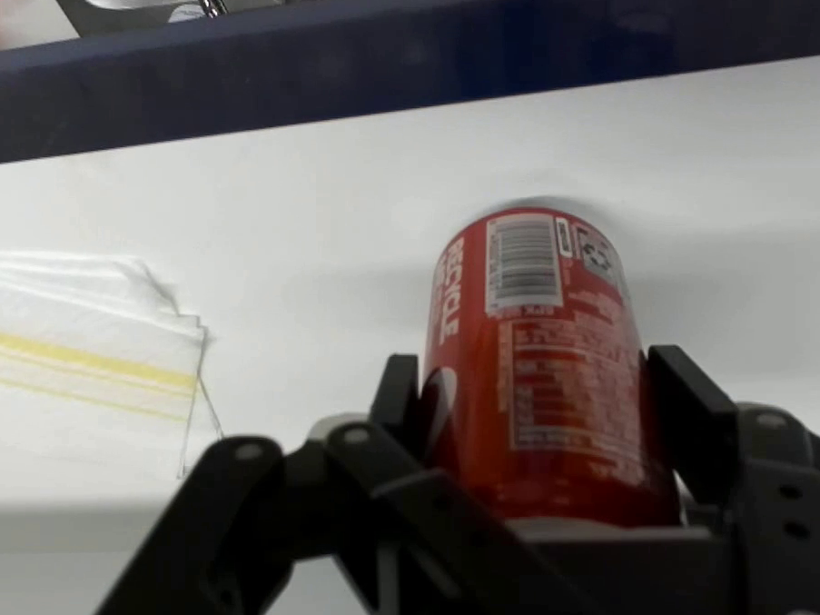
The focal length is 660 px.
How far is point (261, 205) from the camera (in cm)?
20.4
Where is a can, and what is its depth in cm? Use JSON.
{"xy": [542, 440], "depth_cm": 12.5}
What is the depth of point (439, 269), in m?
0.188
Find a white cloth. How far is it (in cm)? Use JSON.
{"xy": [14, 351], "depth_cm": 27.4}
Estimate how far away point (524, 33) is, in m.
0.189
